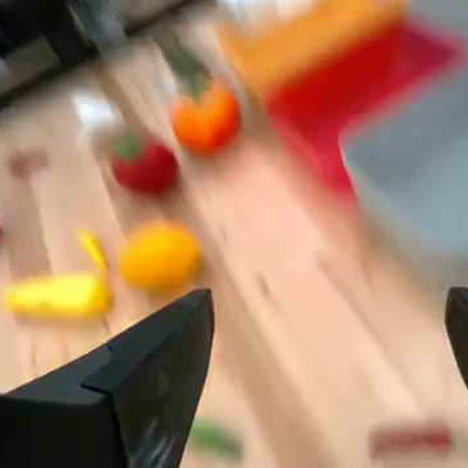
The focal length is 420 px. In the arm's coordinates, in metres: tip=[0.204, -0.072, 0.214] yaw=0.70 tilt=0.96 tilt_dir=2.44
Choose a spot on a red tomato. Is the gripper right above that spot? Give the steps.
Red tomato: pixel (146, 173)
Going straight down, the gripper lands at: (383, 435)
Gap right in the image ≈ -0.209 m
Gap up in the image ≈ 0.248 m
Image right, in the arm's axes = (cos(yaw), sin(yaw)) = (cos(0.70), sin(0.70)) = (0.765, 0.644)
Image up, in the arm's axes = (-sin(yaw), cos(yaw)) = (-0.644, 0.765)
Move = gap right × image right + gap up × image up = -0.209 × (0.765, 0.644) + 0.248 × (-0.644, 0.765) = (-0.320, 0.055) m
New position = tip + move = (0.204, -0.072) + (-0.320, 0.055) = (-0.116, -0.017) m
Distance to move = √((-0.320)² + 0.055²) = 0.325 m
Lined up (within 0.02 m)? 0.325 ≥ 0.02, so no
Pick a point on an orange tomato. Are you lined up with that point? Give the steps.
Orange tomato: pixel (206, 116)
Going straight down, the gripper lands at: (383, 435)
Gap right in the image ≈ -0.146 m
Gap up in the image ≈ 0.308 m
Image right, in the arm's axes = (cos(yaw), sin(yaw)) = (cos(0.70), sin(0.70)) = (0.765, 0.644)
Image up, in the arm's axes = (-sin(yaw), cos(yaw)) = (-0.644, 0.765)
Move = gap right × image right + gap up × image up = -0.146 × (0.765, 0.644) + 0.308 × (-0.644, 0.765) = (-0.310, 0.142) m
New position = tip + move = (0.204, -0.072) + (-0.310, 0.142) = (-0.106, 0.070) m
Distance to move = √((-0.310)² + 0.142²) = 0.341 m
Lined up (within 0.02 m)? 0.341 ≥ 0.02, so no
